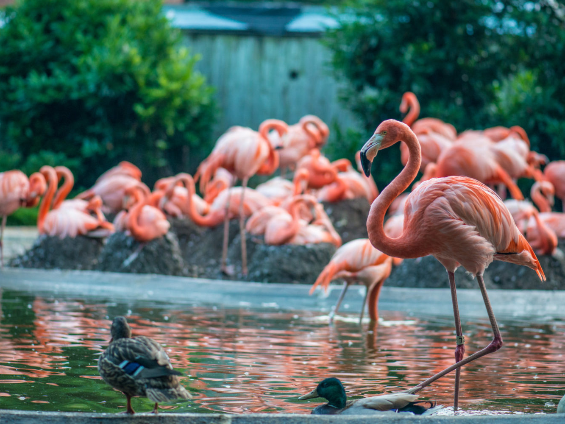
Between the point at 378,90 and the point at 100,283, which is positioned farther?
the point at 378,90

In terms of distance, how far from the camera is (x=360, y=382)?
291 inches

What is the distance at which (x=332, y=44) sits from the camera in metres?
24.4

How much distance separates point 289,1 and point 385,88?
27282 millimetres

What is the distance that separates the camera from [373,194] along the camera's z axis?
1975 cm

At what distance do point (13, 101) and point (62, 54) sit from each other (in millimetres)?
1257

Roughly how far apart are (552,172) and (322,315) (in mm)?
8356

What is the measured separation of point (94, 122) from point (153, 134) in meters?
1.08

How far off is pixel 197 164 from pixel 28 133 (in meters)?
4.03

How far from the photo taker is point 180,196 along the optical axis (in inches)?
723

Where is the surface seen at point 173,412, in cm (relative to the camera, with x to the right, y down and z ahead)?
(-45, 83, 604)

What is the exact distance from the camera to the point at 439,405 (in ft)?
21.2

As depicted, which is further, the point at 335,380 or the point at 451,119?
the point at 451,119

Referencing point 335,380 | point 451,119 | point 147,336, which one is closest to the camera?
point 335,380

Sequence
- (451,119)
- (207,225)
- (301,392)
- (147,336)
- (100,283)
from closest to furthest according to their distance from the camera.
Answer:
(301,392) → (147,336) → (100,283) → (207,225) → (451,119)

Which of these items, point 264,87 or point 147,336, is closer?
point 147,336

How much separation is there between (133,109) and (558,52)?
774 centimetres

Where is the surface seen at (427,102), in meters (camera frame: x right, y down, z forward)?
(2.35, -1.76, 23.59)

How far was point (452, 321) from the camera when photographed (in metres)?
11.6

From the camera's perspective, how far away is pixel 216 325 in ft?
34.7

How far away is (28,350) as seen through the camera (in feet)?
27.2

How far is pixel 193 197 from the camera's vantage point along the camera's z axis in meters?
17.4

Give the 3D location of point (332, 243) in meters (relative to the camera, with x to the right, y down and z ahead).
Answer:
(0.54, 0.34, 15.59)
